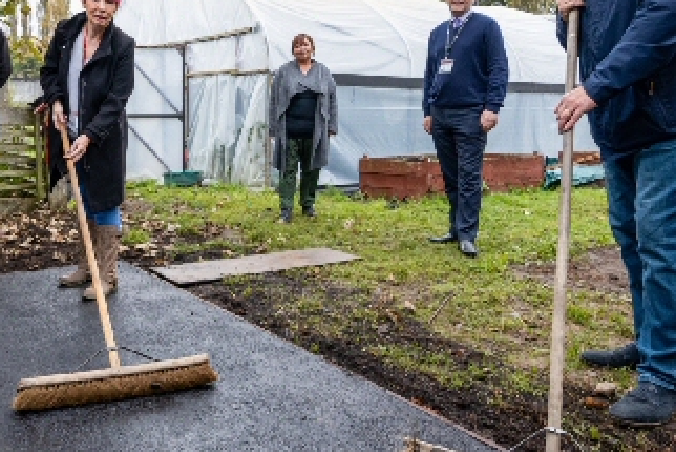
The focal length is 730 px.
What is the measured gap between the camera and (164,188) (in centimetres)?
1118

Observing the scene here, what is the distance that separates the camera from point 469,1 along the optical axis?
20.6 ft

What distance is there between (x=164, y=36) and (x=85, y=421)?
36.4ft

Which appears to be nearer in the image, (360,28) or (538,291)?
(538,291)

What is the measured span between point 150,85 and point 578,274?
952 centimetres

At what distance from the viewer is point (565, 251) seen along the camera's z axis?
2598 mm

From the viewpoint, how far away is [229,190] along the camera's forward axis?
10.6m

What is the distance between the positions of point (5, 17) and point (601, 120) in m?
5.79

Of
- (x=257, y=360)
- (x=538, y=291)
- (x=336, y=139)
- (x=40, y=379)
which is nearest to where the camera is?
(x=40, y=379)

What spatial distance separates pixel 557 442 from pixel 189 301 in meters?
2.63

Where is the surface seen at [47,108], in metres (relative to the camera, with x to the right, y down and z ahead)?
(-1.85, -0.74, 4.40)

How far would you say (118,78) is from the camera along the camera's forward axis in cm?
412

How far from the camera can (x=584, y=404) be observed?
3159mm

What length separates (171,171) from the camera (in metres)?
13.0

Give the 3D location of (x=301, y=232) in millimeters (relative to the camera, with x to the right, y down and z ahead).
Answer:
(-372, 44, 6913)

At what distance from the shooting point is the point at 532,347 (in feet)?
12.6

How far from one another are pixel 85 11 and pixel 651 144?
3.04m

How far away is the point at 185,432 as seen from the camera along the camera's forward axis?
2751 mm

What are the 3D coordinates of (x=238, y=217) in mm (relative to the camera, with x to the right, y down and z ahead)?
(-1088, -100, 7766)

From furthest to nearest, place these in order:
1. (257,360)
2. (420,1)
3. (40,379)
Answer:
1. (420,1)
2. (257,360)
3. (40,379)

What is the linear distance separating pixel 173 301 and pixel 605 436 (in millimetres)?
2553

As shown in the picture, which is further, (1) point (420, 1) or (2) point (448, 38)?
(1) point (420, 1)

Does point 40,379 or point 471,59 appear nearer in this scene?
point 40,379
